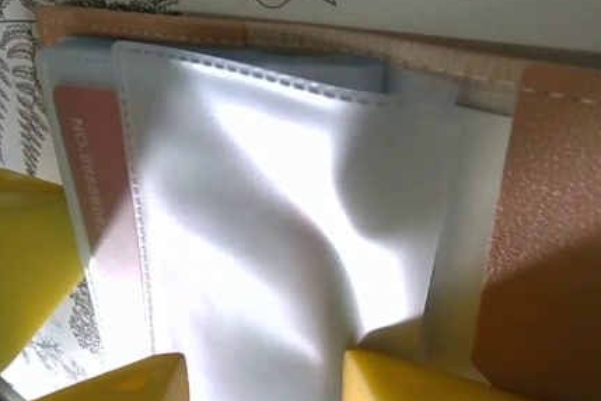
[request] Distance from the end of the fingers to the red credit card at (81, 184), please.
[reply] 5.2 cm
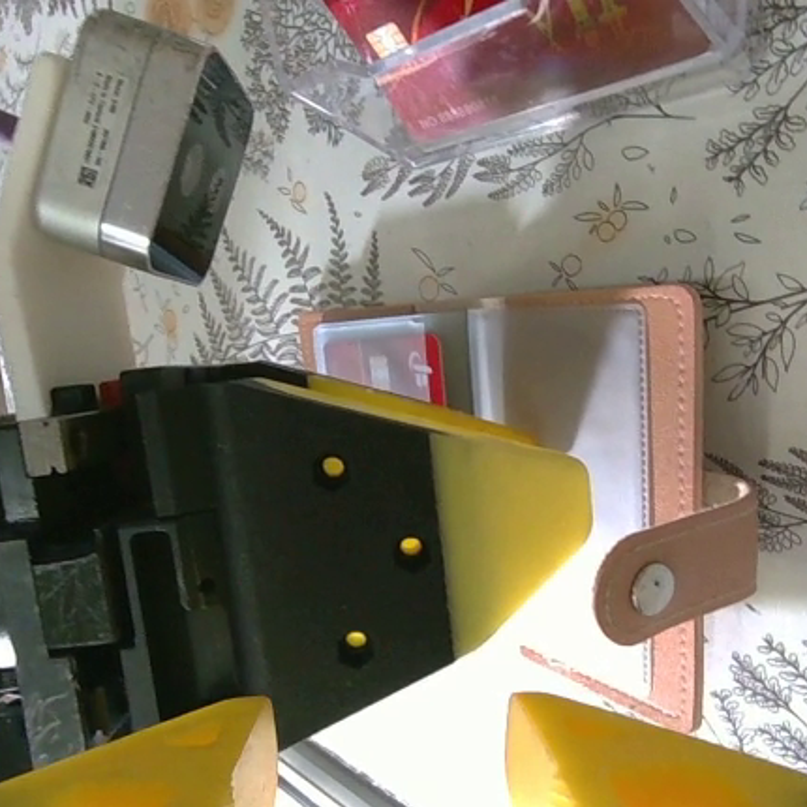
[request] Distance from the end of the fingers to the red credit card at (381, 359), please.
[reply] 15.2 cm
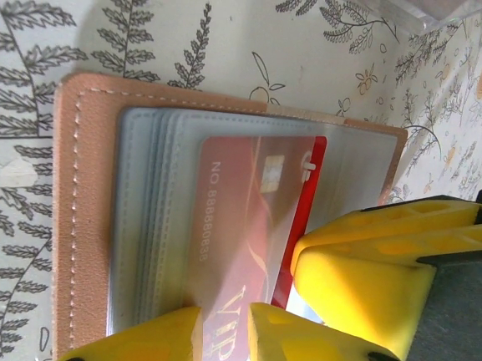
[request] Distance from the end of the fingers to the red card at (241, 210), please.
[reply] 3.2 cm
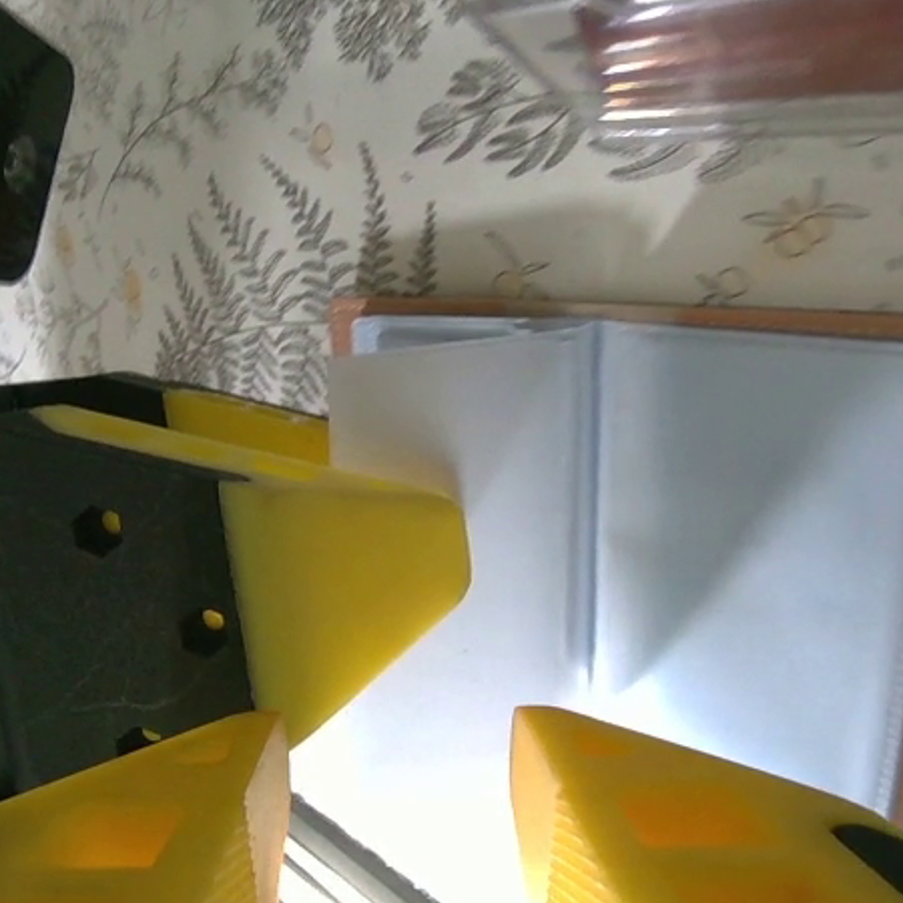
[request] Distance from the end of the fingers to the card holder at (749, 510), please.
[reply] 8.7 cm
